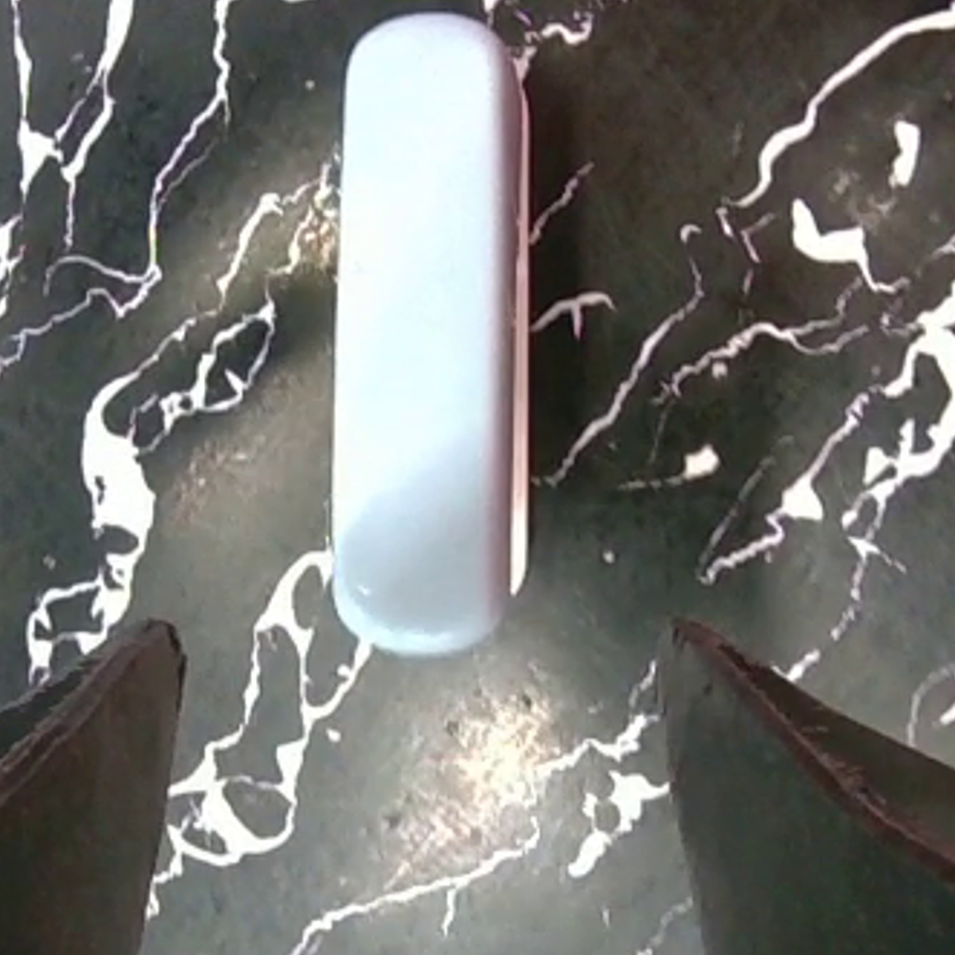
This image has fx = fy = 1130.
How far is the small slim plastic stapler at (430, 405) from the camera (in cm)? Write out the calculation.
Actual size ≈ 10.4 cm
Edge pixels: (427, 656), (435, 13)
Size in pixels = √((435 - 427)² + (656 - 13)²) = 643 px
Depth = focal length × actual size / size in pixels = 1130 × 10.4 / 643 = 18.3 cm
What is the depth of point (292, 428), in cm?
23.4
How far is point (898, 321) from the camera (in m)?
0.21
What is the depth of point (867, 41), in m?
0.21
